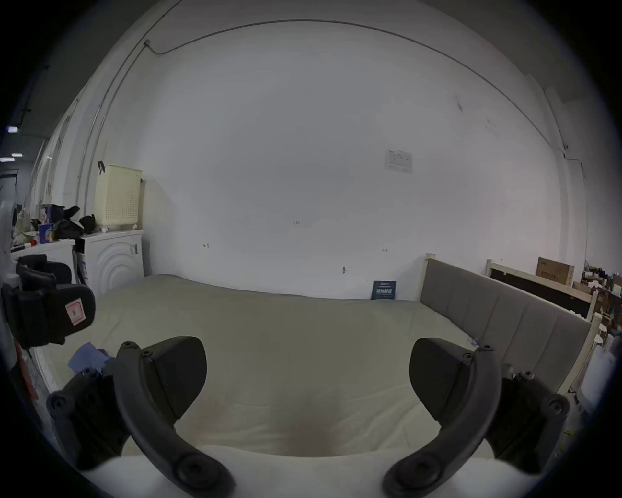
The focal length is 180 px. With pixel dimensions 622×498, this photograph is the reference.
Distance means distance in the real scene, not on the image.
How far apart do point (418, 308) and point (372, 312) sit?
0.333 metres

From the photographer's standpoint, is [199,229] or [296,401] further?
[199,229]

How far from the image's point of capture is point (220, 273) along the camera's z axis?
1210 mm

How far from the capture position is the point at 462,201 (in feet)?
3.700

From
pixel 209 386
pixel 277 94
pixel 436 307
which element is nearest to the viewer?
pixel 209 386

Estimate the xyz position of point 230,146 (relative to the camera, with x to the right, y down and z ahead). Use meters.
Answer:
(-0.578, -0.738, 1.103)

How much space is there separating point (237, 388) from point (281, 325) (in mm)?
400

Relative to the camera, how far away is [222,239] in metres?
1.185

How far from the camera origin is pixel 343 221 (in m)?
1.169

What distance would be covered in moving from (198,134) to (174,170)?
1.109 feet

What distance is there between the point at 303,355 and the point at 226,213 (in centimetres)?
101.2

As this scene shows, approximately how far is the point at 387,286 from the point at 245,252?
1017mm

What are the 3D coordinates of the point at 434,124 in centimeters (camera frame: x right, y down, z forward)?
(99.3, -100.8, 103.8)

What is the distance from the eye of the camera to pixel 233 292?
1.098 metres

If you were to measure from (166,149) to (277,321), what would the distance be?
1.617 metres

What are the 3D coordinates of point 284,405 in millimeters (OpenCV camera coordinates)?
(-68, 405, 363)

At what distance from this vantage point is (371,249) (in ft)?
3.904

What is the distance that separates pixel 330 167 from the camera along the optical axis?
112.4cm

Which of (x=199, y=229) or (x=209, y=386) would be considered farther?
(x=199, y=229)

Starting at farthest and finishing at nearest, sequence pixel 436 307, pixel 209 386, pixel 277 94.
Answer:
pixel 277 94 > pixel 436 307 > pixel 209 386

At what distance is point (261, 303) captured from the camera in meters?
0.992

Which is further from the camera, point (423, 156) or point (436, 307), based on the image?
point (423, 156)

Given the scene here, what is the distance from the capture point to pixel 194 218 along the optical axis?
116.8cm
